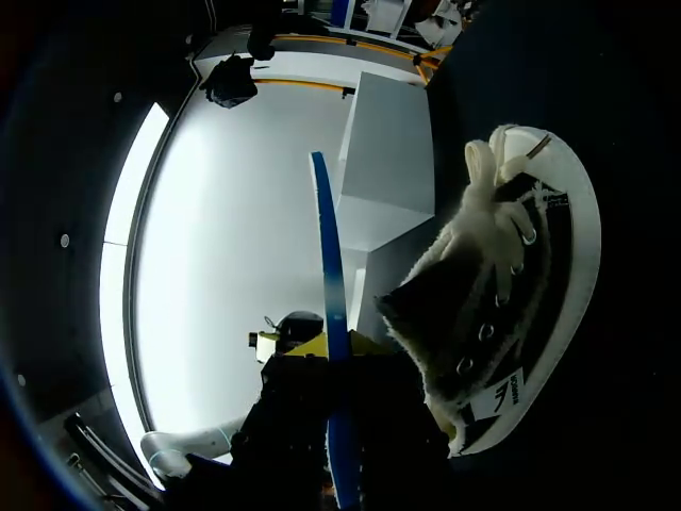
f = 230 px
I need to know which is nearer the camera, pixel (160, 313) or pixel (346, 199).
pixel (346, 199)
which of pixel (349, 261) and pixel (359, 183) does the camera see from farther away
pixel (349, 261)
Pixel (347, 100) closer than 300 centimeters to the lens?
yes
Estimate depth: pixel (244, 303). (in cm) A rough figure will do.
148 centimeters
